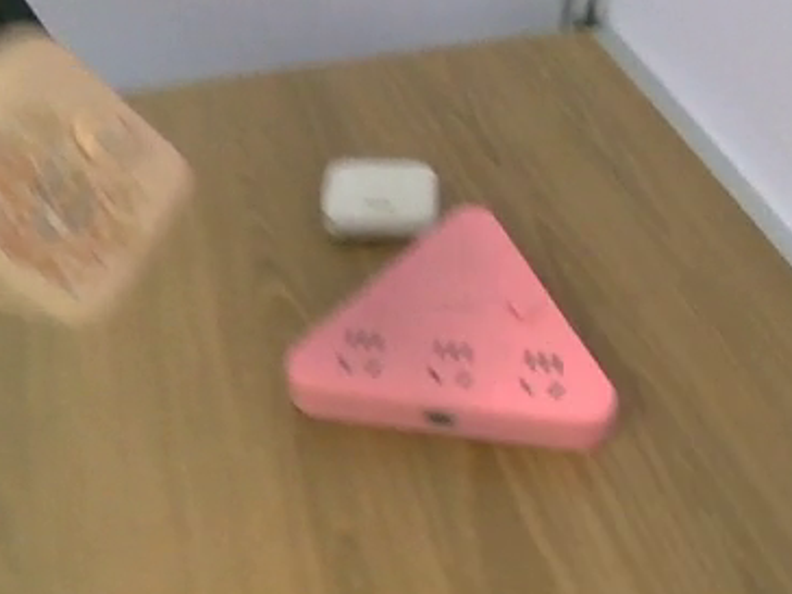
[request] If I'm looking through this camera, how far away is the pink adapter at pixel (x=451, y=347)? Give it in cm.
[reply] 39.5
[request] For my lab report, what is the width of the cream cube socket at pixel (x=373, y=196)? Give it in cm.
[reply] 6.7
